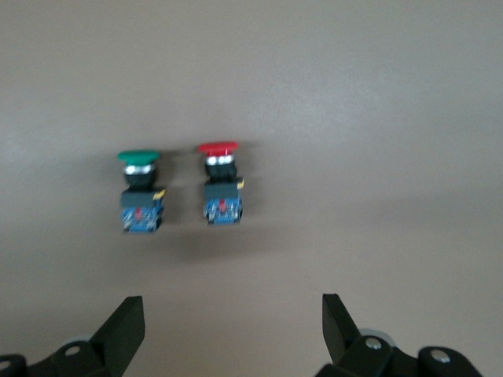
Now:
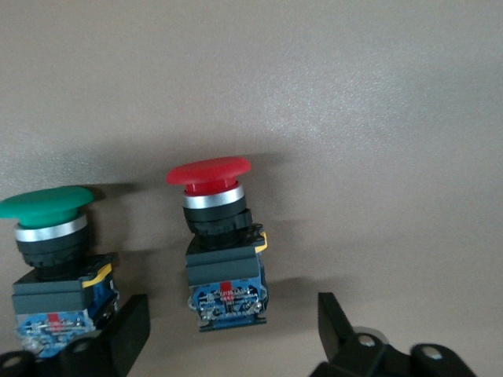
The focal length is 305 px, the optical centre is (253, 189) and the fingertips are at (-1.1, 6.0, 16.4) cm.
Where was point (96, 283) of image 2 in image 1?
[158, 199]
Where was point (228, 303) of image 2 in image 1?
[222, 210]
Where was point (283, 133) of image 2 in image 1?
[257, 131]
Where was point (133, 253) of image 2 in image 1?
[174, 187]
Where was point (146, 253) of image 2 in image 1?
[181, 188]
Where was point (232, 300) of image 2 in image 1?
[224, 209]
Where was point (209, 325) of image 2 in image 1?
[212, 221]
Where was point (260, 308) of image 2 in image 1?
[237, 214]
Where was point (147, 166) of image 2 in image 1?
[186, 143]
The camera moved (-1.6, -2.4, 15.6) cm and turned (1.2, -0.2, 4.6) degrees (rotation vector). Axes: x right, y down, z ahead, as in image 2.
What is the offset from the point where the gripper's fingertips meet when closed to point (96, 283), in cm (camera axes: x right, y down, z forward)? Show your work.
In image 1: (158, 199)
Lens distortion: small
Without the rotation = (158, 199) rotated by (-1.2, 0.2, -4.6) degrees = (160, 213)
Parallax in y = 213 - 283 = -70 px
Pixels from centre = 213 - 189 = 24 px
Depth = (focal length · move down - pixels from centre · move ahead) / parallax = (305 · (-2.4) - 24 · 15.6) / (-70) = (-732 - 374.4) / (-70) = -1106.4 / (-70) = 15.8 cm
Right of the camera ≈ -8.2 cm
Down from the camera ≈ 5.0 cm
From the fingertips = (right, down, depth) - fingertips = (-8.2, 5.0, 15.8) - (-1.1, 6.0, 16.4) = (-7.1, -1.0, -0.6) cm
Is that point where the fingertips would close? no
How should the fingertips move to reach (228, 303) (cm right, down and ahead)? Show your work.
In image 1: (222, 210)
Lens distortion: small
Without the rotation = (222, 210) rotated by (-1.2, 0.2, -4.6) degrees = (225, 219)
Parallax in y = 219 - 303 = -84 px
Pixels from centre = 219 - 189 = 30 px
Depth = (focal length · move down - pixels from centre · move ahead) / parallax = (305 · (-2.4) - 30 · 15.6) / (-84) = (-732 - 468) / (-84) = -1200 / (-84) = 14.3 cm
Right of the camera = (x - centre x) · depth / focal length = (228 - 253) · 14.3 / 305 = -1.2 cm
Down from the camera = (y - centre y) · depth / focal length = (303 - 189) · 14.3 / 305 = 5.3 cm
From the fingertips = (right, down, depth) - fingertips = (-1.2, 5.3, 14.3) - (-1.1, 6.0, 16.4) = (-0.1, -0.7, -2.1) cm
Is that point where the fingertips would close? yes
